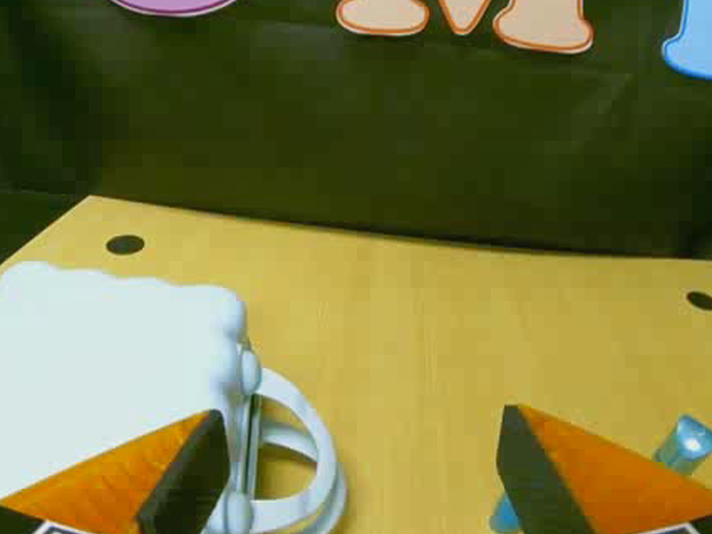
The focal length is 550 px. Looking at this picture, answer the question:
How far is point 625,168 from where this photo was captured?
708mm

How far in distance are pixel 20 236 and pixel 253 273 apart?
0.502 meters

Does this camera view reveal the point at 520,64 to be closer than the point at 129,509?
No

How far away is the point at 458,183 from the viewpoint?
73.8cm

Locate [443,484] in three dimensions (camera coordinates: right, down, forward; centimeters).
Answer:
(7.4, 22.0, 43.3)

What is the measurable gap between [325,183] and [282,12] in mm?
277

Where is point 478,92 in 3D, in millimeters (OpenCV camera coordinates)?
(160, -254, 648)

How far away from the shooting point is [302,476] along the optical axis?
423 millimetres

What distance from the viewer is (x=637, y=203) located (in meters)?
0.746

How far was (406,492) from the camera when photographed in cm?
42.1

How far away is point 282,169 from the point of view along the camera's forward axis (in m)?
0.739

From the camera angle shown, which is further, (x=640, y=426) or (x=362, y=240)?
(x=362, y=240)

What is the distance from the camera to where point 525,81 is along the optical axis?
634mm

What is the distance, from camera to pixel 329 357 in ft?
1.878

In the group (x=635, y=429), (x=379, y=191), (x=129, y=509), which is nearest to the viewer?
(x=129, y=509)

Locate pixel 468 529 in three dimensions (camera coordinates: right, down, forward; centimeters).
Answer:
(8.9, 25.1, 39.0)

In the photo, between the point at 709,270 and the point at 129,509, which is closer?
the point at 129,509

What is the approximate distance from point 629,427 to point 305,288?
0.431 metres

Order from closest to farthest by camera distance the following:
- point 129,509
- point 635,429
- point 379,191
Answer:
point 129,509
point 635,429
point 379,191

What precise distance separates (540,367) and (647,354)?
15.8 centimetres

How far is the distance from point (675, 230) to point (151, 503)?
887 millimetres

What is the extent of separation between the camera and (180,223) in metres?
0.782

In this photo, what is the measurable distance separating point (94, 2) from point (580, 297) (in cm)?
82.1
